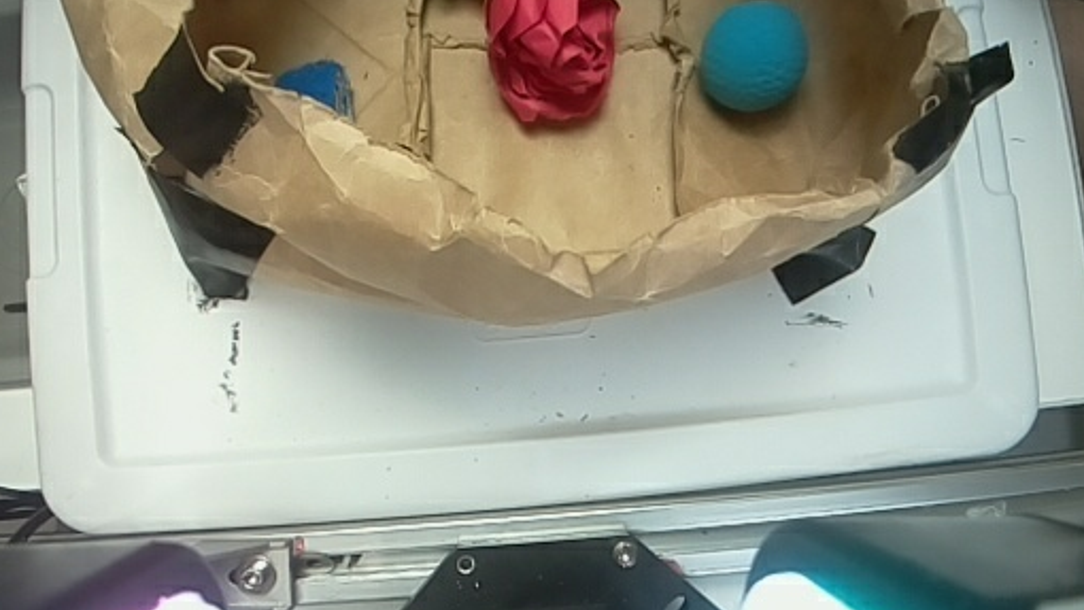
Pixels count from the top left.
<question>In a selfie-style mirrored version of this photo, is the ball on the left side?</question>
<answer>Yes.</answer>
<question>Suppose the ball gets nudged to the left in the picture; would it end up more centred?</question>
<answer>Yes.</answer>
